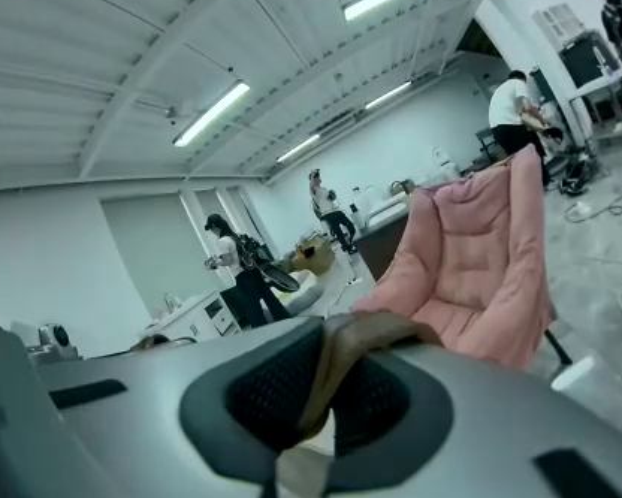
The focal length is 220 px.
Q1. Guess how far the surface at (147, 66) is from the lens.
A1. 1.23 m

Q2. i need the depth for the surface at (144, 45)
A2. 1.14 m

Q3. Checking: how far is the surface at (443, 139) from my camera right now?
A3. 4.03 m

